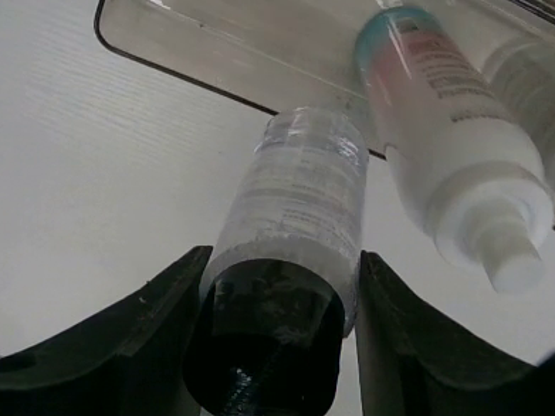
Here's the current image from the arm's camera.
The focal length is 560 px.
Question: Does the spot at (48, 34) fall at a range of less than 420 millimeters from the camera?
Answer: Yes.

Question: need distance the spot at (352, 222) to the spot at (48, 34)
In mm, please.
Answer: Around 195 millimeters.

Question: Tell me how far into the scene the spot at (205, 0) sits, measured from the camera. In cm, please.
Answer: Around 24.8 centimeters.

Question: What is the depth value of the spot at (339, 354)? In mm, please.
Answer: Around 79 millimeters.

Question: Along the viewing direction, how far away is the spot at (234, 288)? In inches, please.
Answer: Around 4.3 inches.

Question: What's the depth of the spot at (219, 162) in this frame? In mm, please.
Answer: Around 297 millimeters.

